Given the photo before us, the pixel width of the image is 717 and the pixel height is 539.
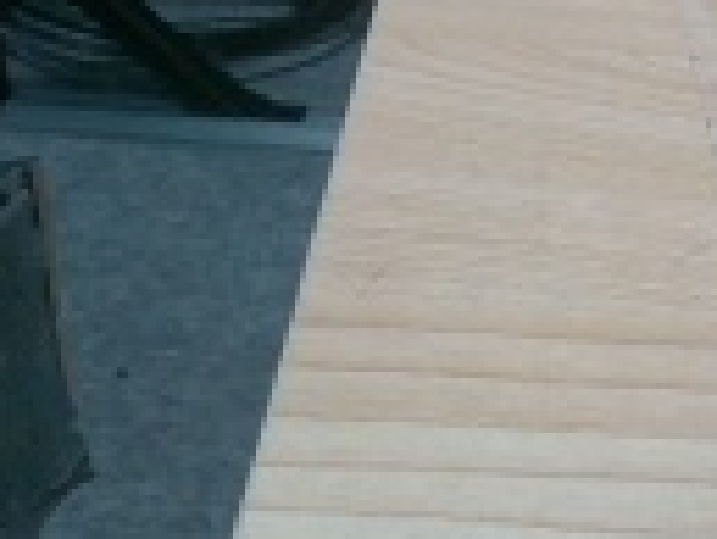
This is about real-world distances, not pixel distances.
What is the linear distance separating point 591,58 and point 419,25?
4.3cm

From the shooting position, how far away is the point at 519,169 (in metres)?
0.242

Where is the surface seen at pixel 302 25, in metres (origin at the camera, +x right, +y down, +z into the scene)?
(-0.057, -0.269, 1.329)

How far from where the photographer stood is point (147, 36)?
1138 mm

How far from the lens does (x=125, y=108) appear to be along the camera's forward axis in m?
1.199

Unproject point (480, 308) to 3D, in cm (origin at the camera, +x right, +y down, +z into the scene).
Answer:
(2.2, 0.7, 21.1)

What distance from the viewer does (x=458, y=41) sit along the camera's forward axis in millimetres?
285

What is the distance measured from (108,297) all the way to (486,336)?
0.805 metres

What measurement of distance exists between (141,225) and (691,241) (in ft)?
2.855

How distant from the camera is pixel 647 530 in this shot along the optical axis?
0.562 ft

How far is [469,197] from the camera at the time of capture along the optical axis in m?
0.236

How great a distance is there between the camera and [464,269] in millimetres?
219

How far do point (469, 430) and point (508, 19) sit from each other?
0.137 metres

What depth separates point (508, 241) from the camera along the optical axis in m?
0.225

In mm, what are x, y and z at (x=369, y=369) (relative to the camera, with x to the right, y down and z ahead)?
(3, 16, 200)

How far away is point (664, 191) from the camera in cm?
23.5
